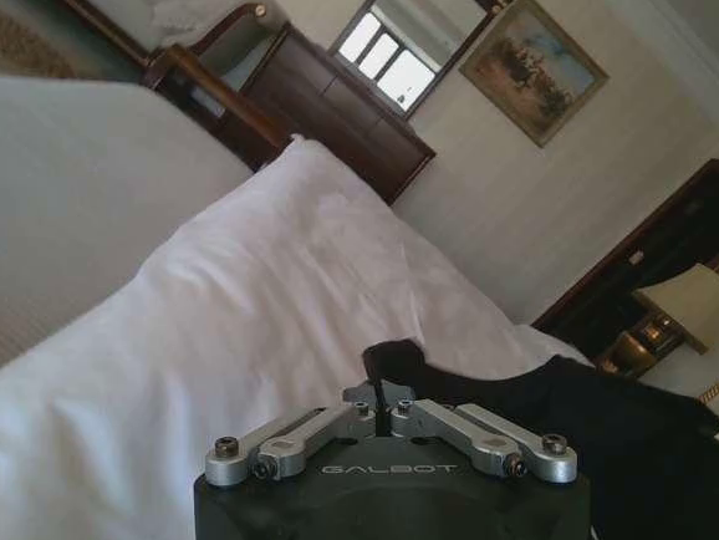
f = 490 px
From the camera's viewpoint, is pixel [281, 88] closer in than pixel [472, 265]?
Yes.
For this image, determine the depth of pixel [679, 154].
3.46 m.
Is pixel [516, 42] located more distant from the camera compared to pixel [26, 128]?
Yes.
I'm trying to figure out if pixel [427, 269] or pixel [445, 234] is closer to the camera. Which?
Pixel [427, 269].
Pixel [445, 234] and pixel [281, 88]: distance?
1.56 m.
